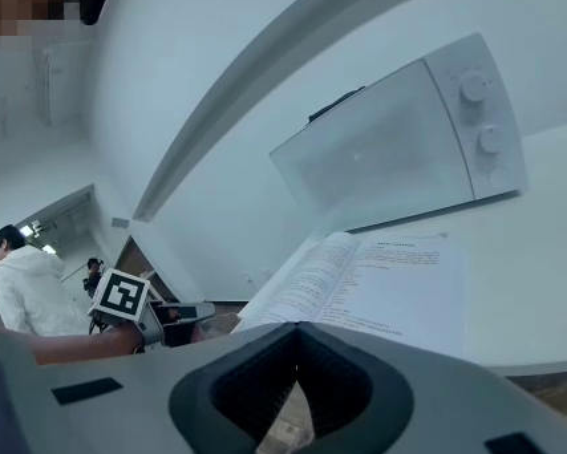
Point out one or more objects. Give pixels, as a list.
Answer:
- book (368, 279)

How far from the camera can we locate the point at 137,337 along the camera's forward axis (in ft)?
0.743

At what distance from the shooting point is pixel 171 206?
1.752m

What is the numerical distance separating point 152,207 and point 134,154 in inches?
29.03

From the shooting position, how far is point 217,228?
1556 millimetres

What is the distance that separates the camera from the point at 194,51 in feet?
2.386

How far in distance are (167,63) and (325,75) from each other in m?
0.853

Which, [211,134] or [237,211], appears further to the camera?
[237,211]

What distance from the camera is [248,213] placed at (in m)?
1.284

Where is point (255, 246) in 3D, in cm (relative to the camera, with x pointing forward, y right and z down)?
(141.9, -19.9, 13.7)

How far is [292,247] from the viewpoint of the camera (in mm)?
1247

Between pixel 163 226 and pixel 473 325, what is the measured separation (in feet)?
8.023

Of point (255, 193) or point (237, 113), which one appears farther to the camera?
point (255, 193)

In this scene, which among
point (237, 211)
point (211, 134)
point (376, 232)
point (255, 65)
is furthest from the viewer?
point (237, 211)

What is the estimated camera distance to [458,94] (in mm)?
189

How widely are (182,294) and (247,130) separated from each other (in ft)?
7.357

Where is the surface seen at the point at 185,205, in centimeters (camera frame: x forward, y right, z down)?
(161.4, -82.9, -18.2)

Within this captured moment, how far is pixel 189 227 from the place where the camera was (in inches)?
69.58
